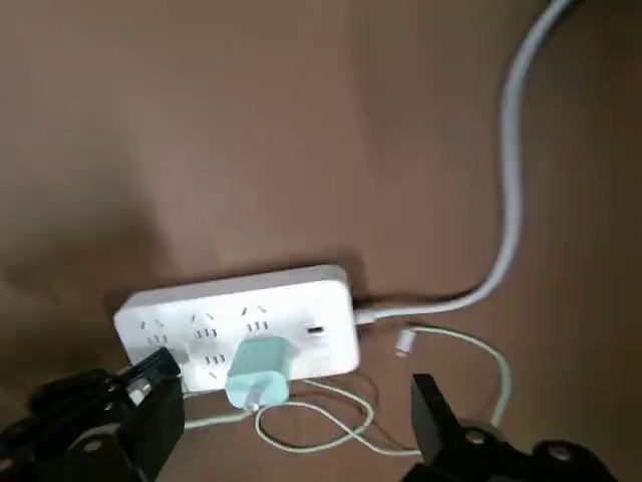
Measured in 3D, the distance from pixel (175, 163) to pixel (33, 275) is 15.7 cm.
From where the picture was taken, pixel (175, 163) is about 28.0 cm away.
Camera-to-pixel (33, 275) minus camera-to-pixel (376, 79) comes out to 5.3 cm.
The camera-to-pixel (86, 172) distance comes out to 28.2 cm.
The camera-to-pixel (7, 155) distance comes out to 27.7 cm.
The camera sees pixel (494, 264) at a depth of 31.1 cm.
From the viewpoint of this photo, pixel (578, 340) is 34.0 cm away.
